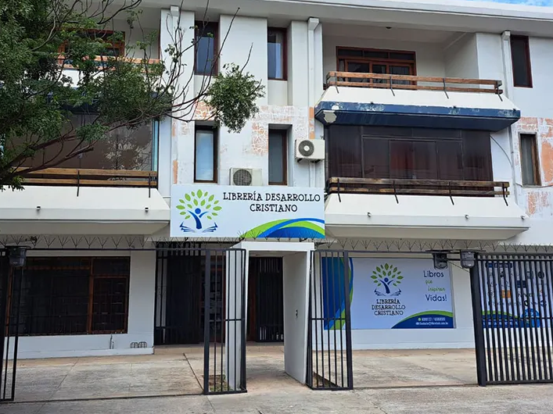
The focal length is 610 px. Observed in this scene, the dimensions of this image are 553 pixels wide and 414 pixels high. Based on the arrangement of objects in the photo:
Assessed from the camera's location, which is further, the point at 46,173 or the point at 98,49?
the point at 46,173

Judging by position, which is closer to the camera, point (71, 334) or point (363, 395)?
point (363, 395)

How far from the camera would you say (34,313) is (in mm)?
15392

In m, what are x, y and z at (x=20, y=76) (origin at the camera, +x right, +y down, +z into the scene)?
(-3.12, -1.60, 7.29)

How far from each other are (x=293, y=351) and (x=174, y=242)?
21.6ft

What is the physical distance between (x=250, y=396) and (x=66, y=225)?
279 inches

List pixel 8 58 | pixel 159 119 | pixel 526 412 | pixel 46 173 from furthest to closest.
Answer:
pixel 46 173, pixel 159 119, pixel 526 412, pixel 8 58

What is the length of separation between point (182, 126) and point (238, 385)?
788 cm

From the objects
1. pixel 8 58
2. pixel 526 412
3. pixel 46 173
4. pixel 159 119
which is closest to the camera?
pixel 8 58

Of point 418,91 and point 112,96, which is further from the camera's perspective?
point 418,91

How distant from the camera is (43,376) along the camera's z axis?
1210cm

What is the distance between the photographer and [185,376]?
12.0 meters

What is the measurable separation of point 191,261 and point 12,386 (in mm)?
7900

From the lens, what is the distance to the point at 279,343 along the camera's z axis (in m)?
17.4

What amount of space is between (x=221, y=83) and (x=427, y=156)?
9.37 metres

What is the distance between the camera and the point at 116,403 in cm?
930

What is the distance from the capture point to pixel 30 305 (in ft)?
50.6

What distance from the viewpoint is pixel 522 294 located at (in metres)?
11.2

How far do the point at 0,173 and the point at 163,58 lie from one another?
26.5 feet

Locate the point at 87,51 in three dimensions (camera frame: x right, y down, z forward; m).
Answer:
(-2.86, -2.34, 9.03)

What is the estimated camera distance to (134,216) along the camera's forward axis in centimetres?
1460

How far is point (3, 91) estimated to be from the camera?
7682 mm

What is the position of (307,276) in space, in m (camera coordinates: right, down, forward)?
(0.52, 1.19, 10.49)
